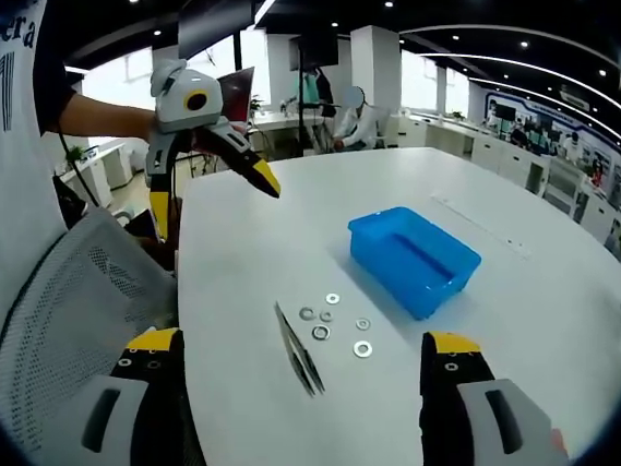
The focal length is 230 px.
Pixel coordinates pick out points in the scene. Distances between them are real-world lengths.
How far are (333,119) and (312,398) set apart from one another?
2.587m

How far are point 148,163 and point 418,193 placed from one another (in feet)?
1.877

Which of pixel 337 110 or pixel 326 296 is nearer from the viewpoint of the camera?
pixel 326 296

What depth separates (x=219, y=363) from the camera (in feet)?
0.646

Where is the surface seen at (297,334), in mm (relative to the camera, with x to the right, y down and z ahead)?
(-14, 110, 233)

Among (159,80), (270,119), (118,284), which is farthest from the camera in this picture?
(270,119)

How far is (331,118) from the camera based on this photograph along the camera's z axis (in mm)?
2305

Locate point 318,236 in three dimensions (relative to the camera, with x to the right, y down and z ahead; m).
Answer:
(0.013, 0.006, 0.392)

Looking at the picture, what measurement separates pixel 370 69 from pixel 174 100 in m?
4.424

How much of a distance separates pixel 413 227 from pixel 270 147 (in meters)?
2.640

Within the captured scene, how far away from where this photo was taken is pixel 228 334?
9.02 inches

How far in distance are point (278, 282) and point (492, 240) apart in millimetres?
425

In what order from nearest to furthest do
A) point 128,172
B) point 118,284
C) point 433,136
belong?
point 118,284
point 433,136
point 128,172

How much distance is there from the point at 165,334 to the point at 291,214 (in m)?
0.378

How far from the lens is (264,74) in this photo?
11.265 ft

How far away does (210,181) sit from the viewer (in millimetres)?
641

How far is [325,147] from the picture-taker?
240.4cm

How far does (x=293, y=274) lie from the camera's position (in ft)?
1.029

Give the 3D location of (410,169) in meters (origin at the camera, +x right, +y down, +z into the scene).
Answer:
(0.343, -0.215, 0.715)

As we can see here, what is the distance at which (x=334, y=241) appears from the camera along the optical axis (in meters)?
0.377

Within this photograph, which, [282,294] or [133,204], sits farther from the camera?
[133,204]

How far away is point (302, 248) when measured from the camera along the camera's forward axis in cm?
36.3

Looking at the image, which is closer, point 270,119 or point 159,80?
point 159,80
